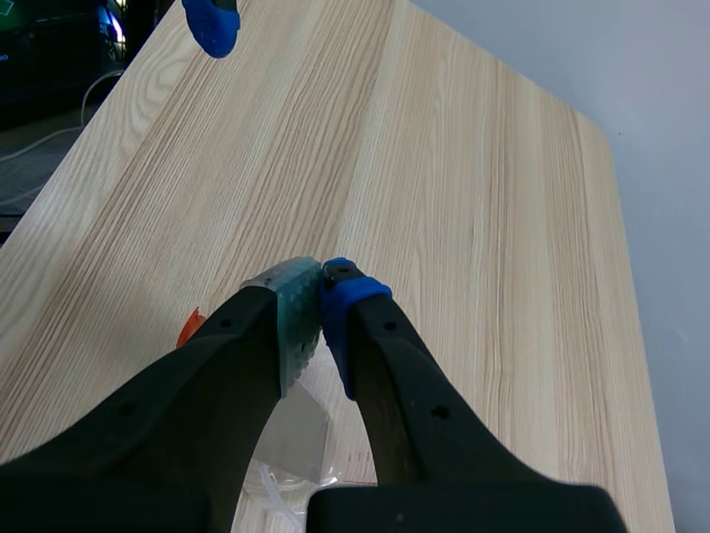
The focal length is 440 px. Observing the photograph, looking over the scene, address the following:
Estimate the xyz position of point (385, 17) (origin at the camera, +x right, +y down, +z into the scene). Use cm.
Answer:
(2.9, -30.6, 53.3)

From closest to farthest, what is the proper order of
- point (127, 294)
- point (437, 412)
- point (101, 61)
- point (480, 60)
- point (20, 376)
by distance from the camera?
point (437, 412) < point (20, 376) < point (127, 294) < point (480, 60) < point (101, 61)

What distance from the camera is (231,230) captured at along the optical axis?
0.327 m

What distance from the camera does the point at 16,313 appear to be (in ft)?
0.808

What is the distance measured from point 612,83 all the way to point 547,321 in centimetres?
40.9

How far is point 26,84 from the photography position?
893mm

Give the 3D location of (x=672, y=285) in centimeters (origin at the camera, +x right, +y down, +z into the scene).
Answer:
(51.3, 3.6, 70.9)

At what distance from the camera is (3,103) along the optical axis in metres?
0.888

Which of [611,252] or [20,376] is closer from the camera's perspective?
[20,376]

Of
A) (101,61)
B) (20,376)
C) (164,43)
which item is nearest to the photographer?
(20,376)

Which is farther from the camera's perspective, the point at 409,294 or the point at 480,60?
the point at 480,60

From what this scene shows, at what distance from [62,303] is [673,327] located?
0.872 m

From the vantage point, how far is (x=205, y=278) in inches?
11.98

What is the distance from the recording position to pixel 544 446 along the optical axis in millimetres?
382

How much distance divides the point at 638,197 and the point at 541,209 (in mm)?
274

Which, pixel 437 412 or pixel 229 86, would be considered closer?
pixel 437 412

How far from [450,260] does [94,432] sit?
38.0 cm

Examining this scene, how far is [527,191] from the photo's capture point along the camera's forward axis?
1.704ft

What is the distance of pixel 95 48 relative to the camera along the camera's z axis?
3.217 ft

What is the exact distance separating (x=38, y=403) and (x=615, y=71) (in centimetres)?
75.2

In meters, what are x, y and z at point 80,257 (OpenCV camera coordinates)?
(-0.179, -0.005, 0.273)

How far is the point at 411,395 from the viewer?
70 mm

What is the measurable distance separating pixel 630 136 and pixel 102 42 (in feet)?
3.657
